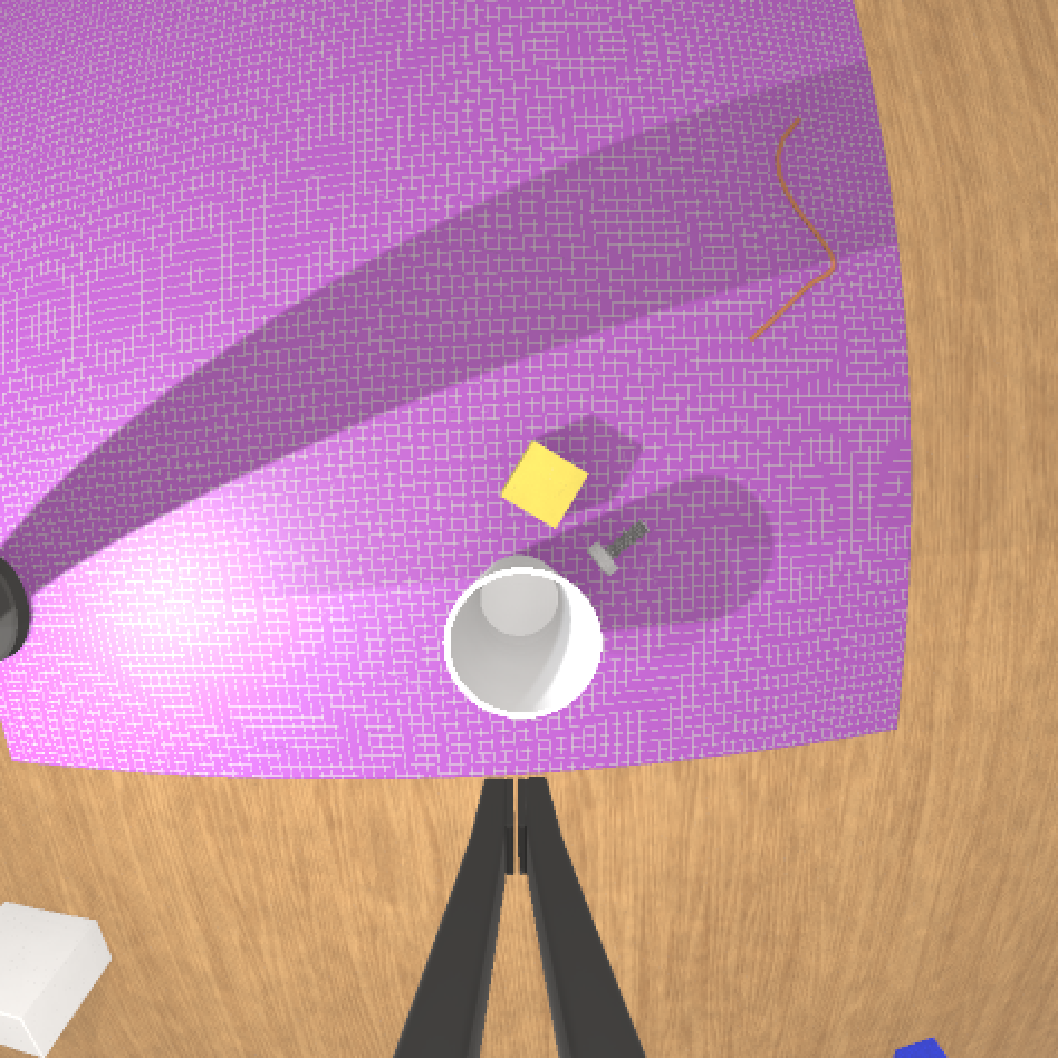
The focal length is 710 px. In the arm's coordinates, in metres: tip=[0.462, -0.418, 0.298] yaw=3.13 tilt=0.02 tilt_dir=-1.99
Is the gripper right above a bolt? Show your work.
Bolt: at (617, 547)
Going straight down, the gripper lands at: (510, 565)
Offset right in the picture ~ 0.069 m
Offset up in the picture ~ 0.014 m
Picture right, in the arm's axes = (cos(yaw), sin(yaw)) = (cos(3.13), sin(3.13)) = (-1.000, 0.012)
Picture up, in the arm's axes = (-sin(yaw), cos(yaw)) = (-0.012, -1.000)
Move = offset right * picture right + offset up * picture up = 0.069 * (-1.000, 0.012) + 0.014 * (-0.012, -1.000) = (-0.069, -0.013) m
Goal = tip + move = (0.462, -0.418) + (-0.069, -0.013) = (0.393, -0.431) m
Distance to move = sqrt((-0.069)**2 + (-0.013)**2) = 0.070 m
Lined up (within 0.02 m)? 0.070 >= 0.02, so no
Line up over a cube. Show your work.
Cube: at (543, 483)
Going straight down, the gripper lands at: (510, 565)
Offset right in the picture ~ 0.019 m
Offset up in the picture ~ 0.057 m
Picture right, in the arm's axes = (cos(yaw), sin(yaw)) = (cos(3.13), sin(3.13)) = (-1.000, 0.012)
Picture up, in the arm's axes = (-sin(yaw), cos(yaw)) = (-0.012, -1.000)
Move = offset right * picture right + offset up * picture up = 0.019 * (-1.000, 0.012) + 0.057 * (-0.012, -1.000) = (-0.020, -0.057) m
Goal = tip + move = (0.462, -0.418) + (-0.020, -0.057) = (0.442, -0.475) m
Distance to move = sqrt((-0.020)**2 + (-0.057)**2) = 0.060 m
Lined up to begin with (within 0.02 m)? 0.060 >= 0.02, so no
